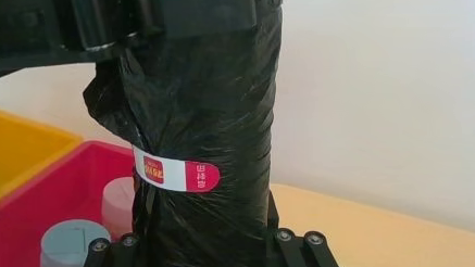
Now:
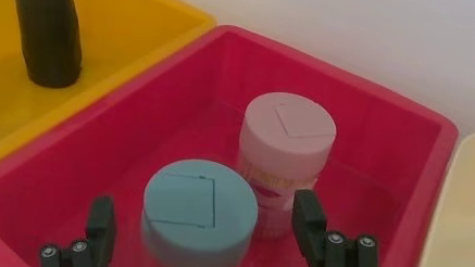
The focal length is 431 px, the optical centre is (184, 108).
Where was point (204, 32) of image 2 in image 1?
[74, 147]
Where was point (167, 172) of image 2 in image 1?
[55, 228]
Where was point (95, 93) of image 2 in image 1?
out of view
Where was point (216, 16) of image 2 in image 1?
[83, 135]
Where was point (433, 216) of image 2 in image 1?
hidden
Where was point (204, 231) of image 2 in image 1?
[80, 255]
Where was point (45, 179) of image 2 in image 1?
out of view
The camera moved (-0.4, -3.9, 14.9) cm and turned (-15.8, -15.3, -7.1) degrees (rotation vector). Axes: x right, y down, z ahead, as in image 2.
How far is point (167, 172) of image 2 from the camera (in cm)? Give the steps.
Match in image 1: (55, 228)
Lens distortion: small
With the camera's turn undone = (55, 228) rotated by (15.8, 15.3, 7.1) degrees = (171, 95)
Disparity in y = 95 - 172 = -77 px
Pixels from centre = 95 - 108 = -13 px
Depth = (focal length * move down - pixels from centre * move ahead) / disparity = (431 * (-3.9) - (-13) * 14.9) / (-77) = (-1680.9 - (-193.7)) / (-77) = -1487.2 / (-77) = 19.3 cm
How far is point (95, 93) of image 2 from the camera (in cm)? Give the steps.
Match in image 1: out of view, so can't triangulate
Depth by eye ~ 25.8 cm
